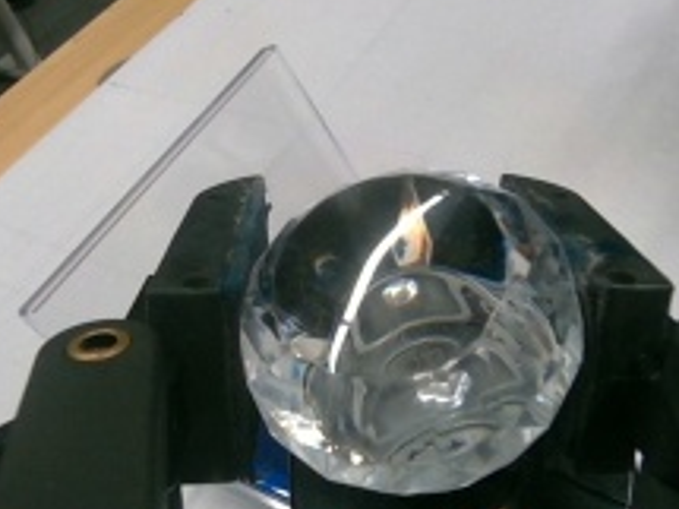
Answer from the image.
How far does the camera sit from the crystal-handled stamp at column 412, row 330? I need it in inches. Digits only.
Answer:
3.3
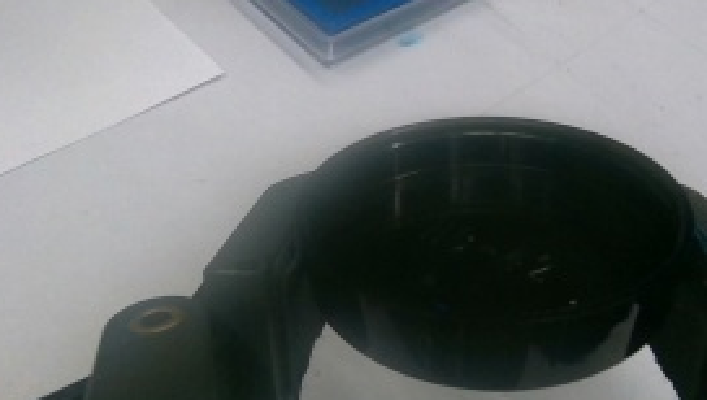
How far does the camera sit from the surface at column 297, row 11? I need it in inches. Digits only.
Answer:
8.2
